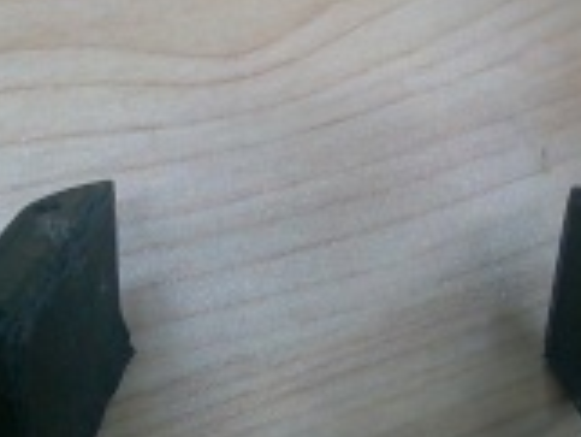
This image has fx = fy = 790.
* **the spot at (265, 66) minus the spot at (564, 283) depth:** 3.4 centimetres
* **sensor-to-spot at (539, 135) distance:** 12.2 centimetres
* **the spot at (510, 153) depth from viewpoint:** 12.0 centimetres
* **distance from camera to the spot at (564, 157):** 12.0 centimetres
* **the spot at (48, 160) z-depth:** 11.7 centimetres
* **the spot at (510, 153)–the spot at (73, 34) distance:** 7.2 centimetres
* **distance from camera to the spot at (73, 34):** 12.7 centimetres
